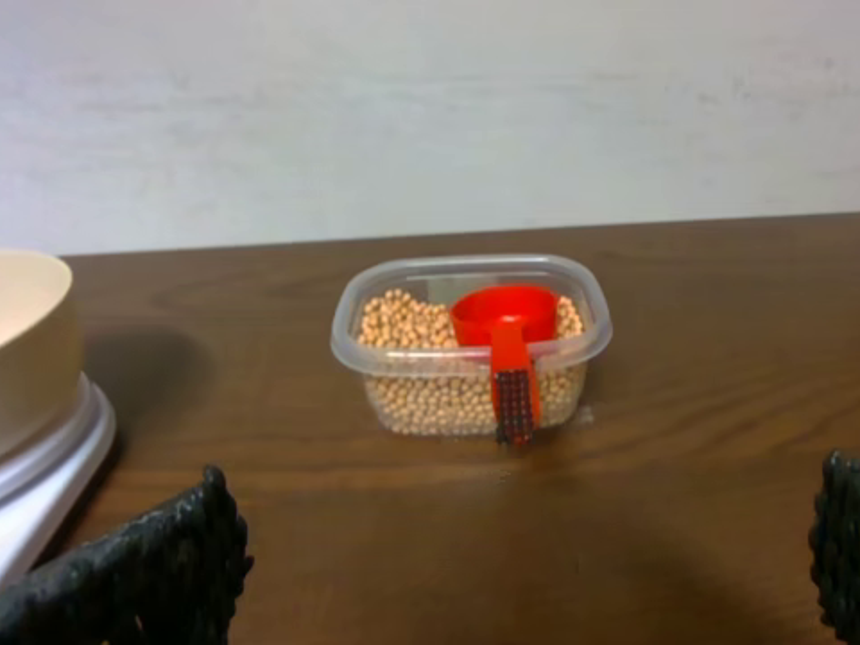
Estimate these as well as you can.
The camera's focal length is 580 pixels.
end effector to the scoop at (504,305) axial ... 0.261 metres
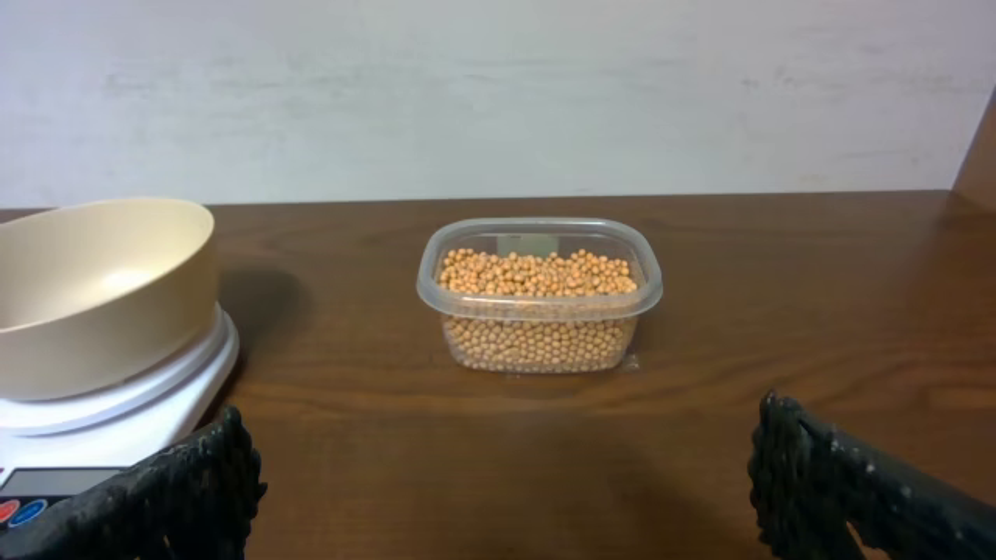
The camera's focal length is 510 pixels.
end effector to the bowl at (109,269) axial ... 0.271 metres
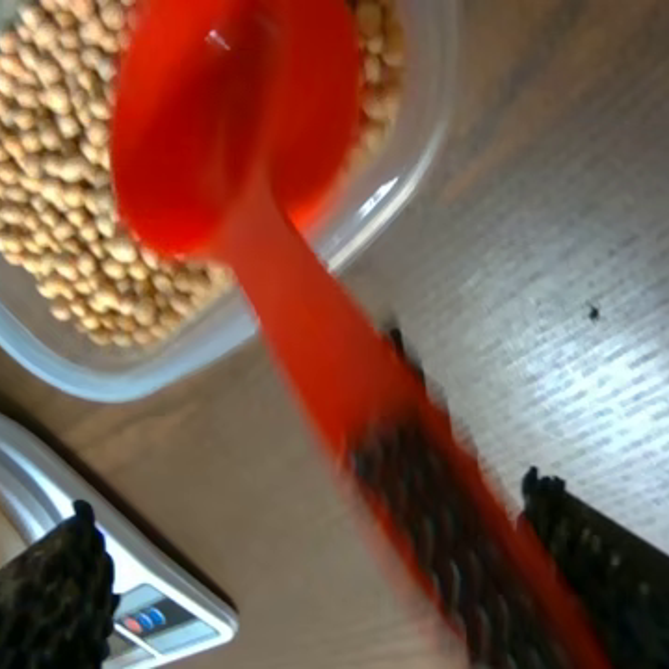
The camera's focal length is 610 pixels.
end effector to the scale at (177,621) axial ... 0.170 metres
